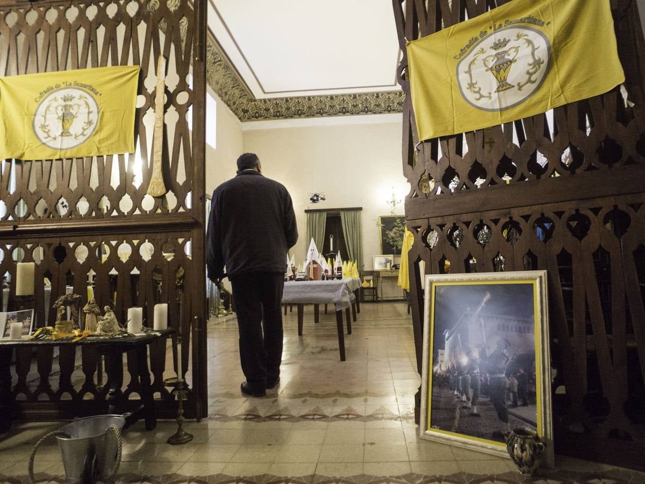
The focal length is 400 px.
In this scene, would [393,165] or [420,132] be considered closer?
[420,132]

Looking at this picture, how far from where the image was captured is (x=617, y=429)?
67.5 inches

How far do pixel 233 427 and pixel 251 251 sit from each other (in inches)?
43.9

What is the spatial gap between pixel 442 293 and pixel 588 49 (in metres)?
1.29

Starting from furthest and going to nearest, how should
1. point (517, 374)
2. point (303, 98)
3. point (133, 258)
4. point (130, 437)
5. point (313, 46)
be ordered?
point (303, 98)
point (313, 46)
point (133, 258)
point (130, 437)
point (517, 374)

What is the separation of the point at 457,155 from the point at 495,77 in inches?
16.2

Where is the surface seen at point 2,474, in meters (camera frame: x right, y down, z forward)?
(-1.43, 1.04, 1.79)

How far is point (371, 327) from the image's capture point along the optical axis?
604 centimetres

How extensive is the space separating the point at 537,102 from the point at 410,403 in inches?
72.2

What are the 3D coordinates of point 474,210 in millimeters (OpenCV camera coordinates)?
(778, -164, 2079)

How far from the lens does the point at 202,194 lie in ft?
8.26

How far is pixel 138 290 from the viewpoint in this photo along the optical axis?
2559 mm

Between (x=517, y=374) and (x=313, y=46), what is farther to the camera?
(x=313, y=46)

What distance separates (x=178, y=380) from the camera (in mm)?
2280

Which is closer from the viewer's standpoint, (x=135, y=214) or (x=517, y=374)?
(x=517, y=374)

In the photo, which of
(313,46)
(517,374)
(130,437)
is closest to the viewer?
(517,374)

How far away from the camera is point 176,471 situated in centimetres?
177

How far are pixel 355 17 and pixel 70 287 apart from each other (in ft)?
22.2

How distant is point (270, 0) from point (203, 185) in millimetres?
6005

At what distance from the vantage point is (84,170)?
8.64 ft

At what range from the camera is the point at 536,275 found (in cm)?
183

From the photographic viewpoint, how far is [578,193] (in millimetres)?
1819

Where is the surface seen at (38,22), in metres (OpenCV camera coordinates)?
(-1.95, -1.51, 2.75)
